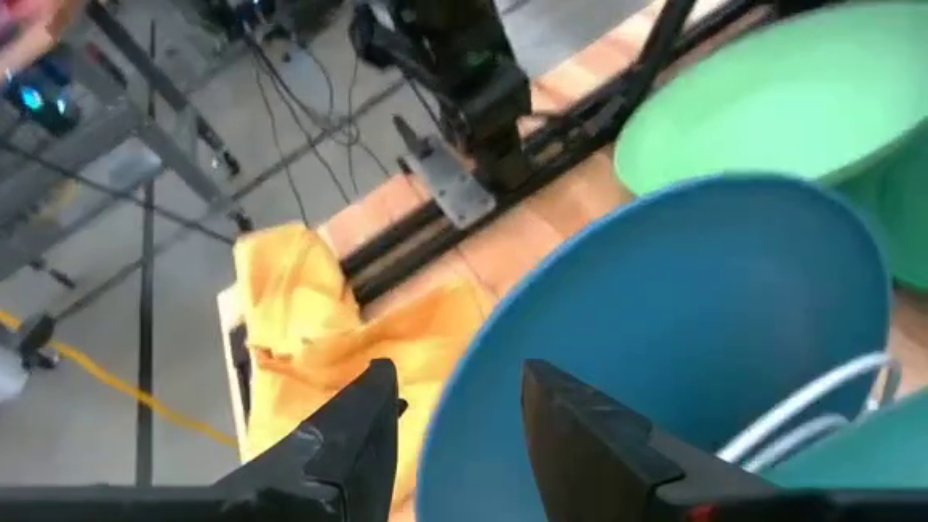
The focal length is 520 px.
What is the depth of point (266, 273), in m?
0.559
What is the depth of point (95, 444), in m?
1.910
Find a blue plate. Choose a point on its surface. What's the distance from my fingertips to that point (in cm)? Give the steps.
Where the fingertips would meet: pixel (468, 383), depth ≈ 11.0 cm
Blue plate: pixel (712, 295), depth ≈ 22.6 cm
Ahead = object depth − fingertip depth = 22.6 − 11.0 = 11.6 cm
Right of the fingertips ≈ 11.8 cm
Down from the fingertips ≈ -1.8 cm
Distance = √(ahead² + right² + down²) = √(11.6² + 11.8² + (-1.8)²) = 16.6 cm
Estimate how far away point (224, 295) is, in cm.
67.3
